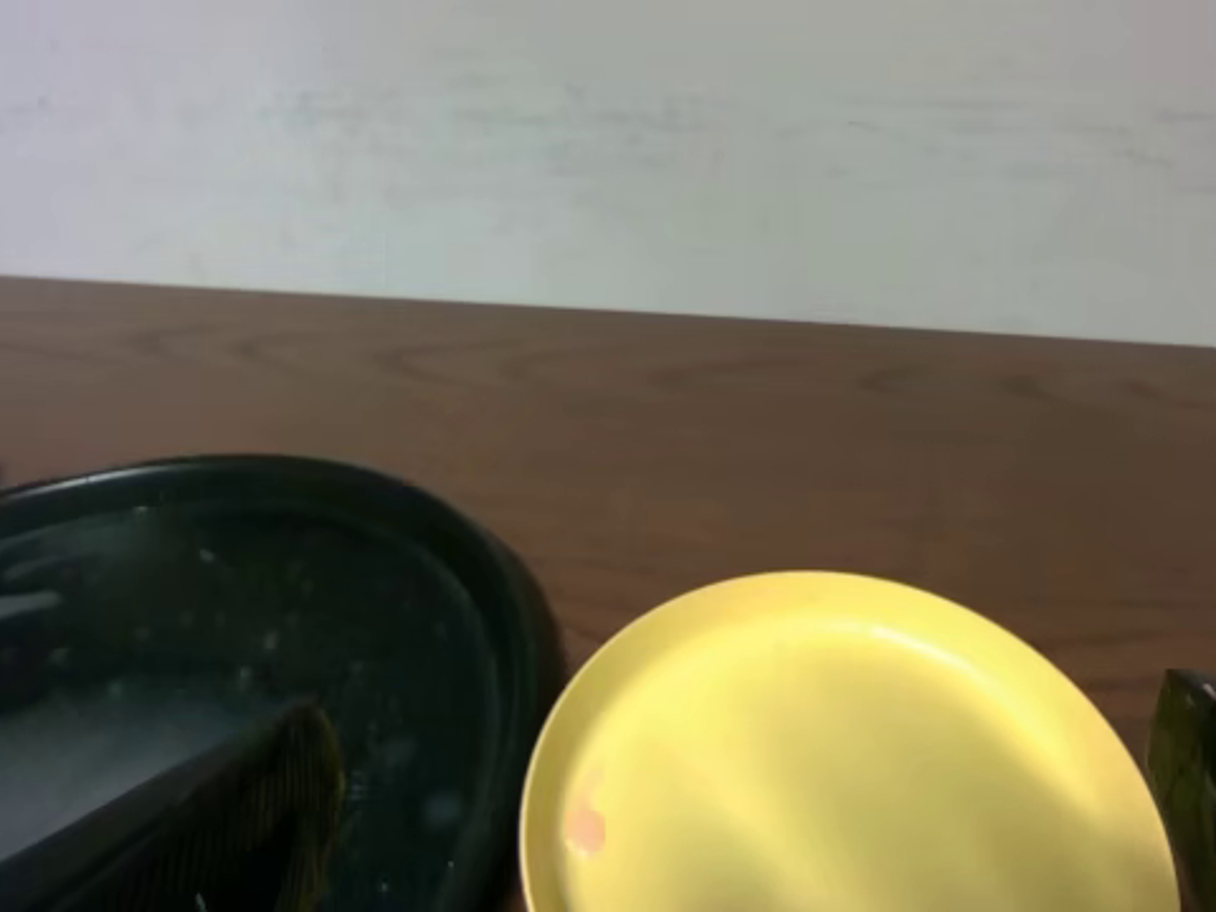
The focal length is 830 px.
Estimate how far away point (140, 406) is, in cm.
50.4
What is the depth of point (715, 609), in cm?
30.5
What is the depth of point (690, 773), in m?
0.268
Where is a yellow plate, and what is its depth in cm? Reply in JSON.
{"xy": [819, 748], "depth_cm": 27.7}
